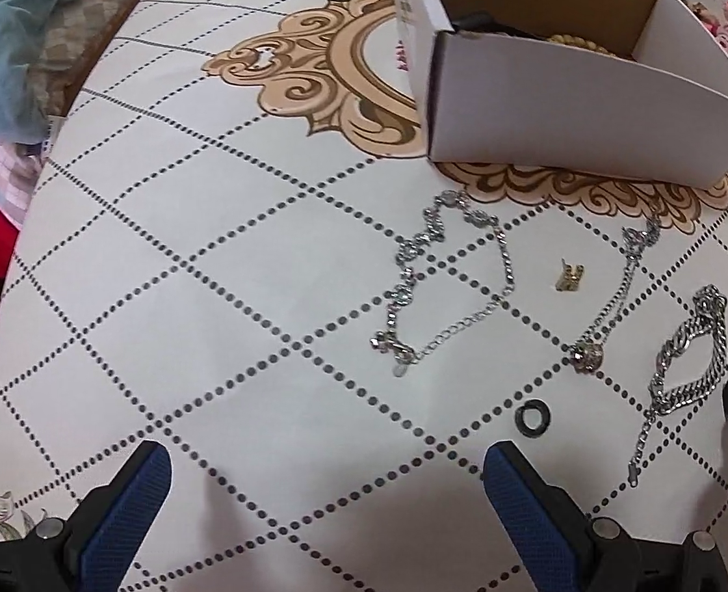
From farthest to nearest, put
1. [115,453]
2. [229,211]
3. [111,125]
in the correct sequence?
[111,125] → [229,211] → [115,453]

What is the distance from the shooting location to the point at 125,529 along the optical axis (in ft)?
0.233

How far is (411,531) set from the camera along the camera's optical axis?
0.121 m

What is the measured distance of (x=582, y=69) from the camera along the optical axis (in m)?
0.109

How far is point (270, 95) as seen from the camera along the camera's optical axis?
191mm

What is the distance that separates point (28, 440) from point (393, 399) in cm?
17.4

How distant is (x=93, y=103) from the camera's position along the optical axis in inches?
8.07

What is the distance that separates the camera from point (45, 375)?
143mm

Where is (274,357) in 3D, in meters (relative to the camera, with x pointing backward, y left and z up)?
(-0.143, 0.033, -0.023)

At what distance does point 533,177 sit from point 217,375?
0.161 meters

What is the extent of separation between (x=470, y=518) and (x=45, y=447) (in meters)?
0.187

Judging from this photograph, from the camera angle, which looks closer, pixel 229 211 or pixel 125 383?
pixel 125 383

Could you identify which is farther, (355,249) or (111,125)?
(111,125)

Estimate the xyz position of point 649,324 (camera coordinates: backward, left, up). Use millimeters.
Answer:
(-142, -126, -9)

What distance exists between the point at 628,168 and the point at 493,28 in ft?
0.329

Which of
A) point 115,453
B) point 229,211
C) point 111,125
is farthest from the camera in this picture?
point 111,125

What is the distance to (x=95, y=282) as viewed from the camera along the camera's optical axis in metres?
0.157

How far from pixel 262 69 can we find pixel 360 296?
15.3cm

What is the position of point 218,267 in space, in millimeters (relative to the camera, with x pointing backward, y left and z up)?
(-157, 60, 13)

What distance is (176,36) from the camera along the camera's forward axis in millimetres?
225

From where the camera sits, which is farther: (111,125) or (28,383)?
(111,125)

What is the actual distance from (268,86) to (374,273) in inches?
5.02

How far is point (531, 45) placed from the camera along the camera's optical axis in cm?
10.3
